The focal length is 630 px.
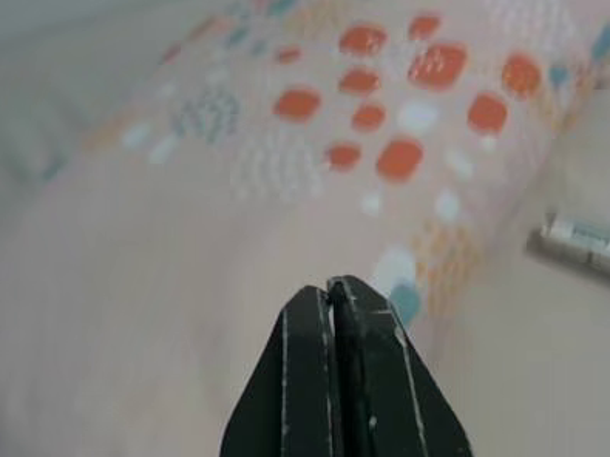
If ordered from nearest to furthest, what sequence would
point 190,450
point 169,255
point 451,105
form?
point 190,450, point 169,255, point 451,105

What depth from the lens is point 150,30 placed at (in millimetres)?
806

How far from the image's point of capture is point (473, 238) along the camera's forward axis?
38.0 centimetres

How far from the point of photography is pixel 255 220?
351 mm

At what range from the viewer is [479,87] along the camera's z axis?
1.359 ft

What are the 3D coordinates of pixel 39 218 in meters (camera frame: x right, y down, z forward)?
(-0.171, -0.006, 0.400)

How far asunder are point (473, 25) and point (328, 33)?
10.1 centimetres

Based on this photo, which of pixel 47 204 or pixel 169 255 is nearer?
pixel 169 255

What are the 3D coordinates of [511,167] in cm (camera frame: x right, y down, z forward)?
(13.1, -3.9, 40.7)

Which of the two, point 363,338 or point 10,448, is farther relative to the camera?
point 10,448

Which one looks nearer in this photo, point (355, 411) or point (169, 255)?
point (355, 411)

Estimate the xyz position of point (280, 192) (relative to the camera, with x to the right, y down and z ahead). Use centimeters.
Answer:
(-1.5, -2.1, 36.1)

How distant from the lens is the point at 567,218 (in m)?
0.45

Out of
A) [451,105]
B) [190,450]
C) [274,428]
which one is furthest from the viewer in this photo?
[451,105]

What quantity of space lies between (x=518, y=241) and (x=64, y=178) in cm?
32.3

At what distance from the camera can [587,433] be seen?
1.234 feet

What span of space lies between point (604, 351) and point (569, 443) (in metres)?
0.07

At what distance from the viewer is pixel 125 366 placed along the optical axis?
31.0 centimetres

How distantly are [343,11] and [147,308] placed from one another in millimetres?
268

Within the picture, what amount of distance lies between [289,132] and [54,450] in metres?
0.22

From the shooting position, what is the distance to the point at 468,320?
43.0cm

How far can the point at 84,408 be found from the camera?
0.30 meters

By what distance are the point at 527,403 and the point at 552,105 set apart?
0.651 feet
